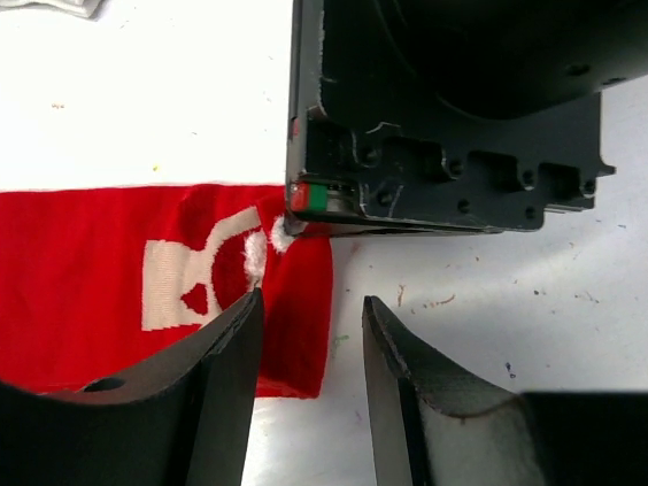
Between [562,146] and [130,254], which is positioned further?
[130,254]

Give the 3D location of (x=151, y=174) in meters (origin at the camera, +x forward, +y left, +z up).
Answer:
(0.197, 0.075, 0.030)

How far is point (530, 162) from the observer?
9.8cm

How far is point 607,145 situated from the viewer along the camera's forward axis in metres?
0.192

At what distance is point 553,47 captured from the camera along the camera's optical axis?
6.6 cm

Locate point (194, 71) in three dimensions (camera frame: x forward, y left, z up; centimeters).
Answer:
(20.6, 5.9, 7.8)

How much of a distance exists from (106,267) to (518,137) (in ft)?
0.508

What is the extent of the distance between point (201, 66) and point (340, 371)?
14.8 centimetres

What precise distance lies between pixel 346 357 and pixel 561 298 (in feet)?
0.298

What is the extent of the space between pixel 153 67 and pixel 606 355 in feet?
0.755

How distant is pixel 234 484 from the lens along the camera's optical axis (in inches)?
4.26

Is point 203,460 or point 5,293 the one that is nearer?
point 203,460

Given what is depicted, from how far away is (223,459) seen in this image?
9.7 cm

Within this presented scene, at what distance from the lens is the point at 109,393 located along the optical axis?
0.067 m

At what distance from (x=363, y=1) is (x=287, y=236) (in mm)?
101

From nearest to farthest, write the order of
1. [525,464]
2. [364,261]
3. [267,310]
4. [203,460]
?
[525,464]
[203,460]
[267,310]
[364,261]

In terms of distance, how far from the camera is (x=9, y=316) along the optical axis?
180mm

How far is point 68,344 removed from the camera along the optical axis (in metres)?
0.176

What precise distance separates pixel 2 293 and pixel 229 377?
0.135 m

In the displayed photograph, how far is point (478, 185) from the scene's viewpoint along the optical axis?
9.8cm

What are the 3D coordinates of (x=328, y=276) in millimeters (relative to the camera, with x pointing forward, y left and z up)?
(169, -2, -13)

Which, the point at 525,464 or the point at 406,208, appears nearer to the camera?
the point at 525,464

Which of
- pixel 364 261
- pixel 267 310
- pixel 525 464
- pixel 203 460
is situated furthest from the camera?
pixel 364 261
